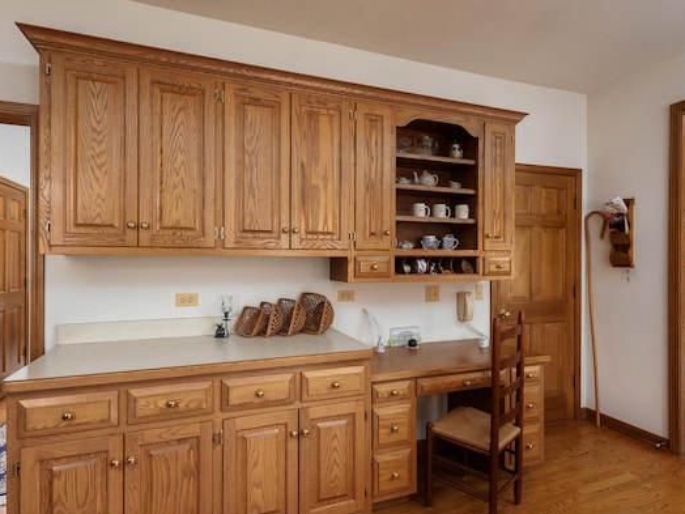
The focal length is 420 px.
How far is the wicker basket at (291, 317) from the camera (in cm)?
251.4
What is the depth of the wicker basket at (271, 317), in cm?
246.1
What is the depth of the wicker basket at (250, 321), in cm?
247.9
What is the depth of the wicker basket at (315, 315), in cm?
259.8
